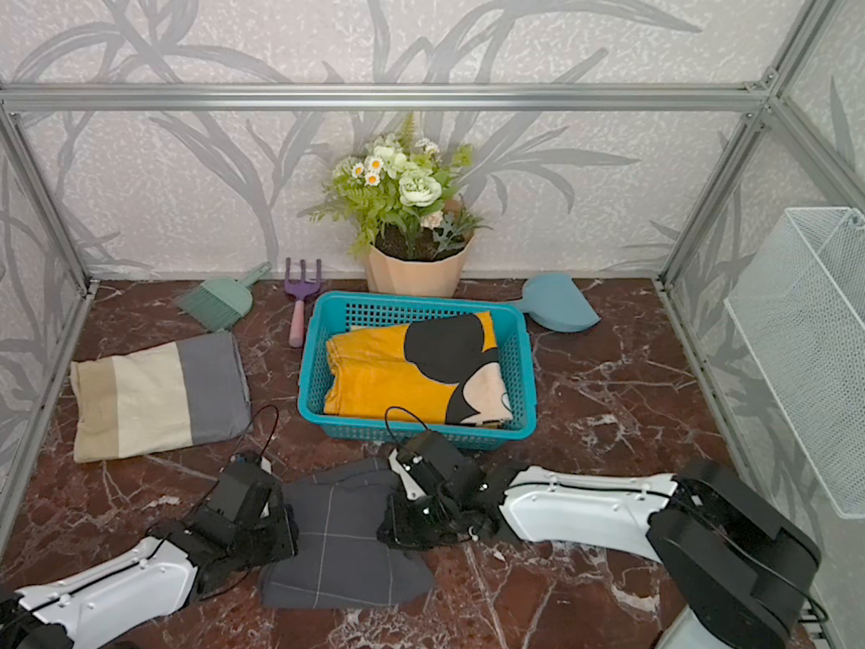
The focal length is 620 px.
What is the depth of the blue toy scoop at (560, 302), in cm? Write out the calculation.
Actual span: about 15.4 cm
Edge pixels: (524, 282), (595, 323)
Span in the image = sqrt((595 - 524)^2 + (323 - 282)^2) = 82 px
Distance from the camera = focal length * actual span / span in the image = 620 * 15.4 / 82 = 116.4 cm
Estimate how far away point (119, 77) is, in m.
0.96
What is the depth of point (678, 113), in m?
1.01
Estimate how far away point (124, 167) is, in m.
1.08
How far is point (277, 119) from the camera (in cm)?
101.7
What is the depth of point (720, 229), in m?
1.13
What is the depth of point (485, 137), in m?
1.05
